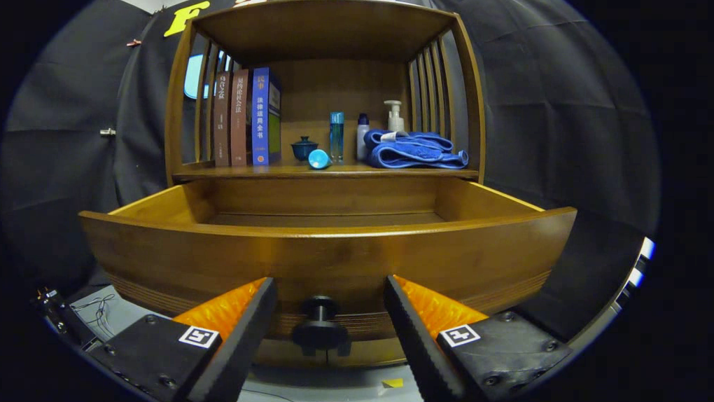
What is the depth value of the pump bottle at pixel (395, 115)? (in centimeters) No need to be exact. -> 58 centimeters.
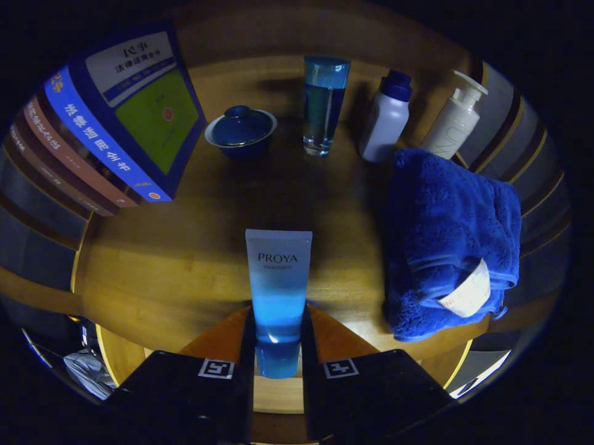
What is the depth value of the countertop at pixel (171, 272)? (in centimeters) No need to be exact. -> 16 centimeters.
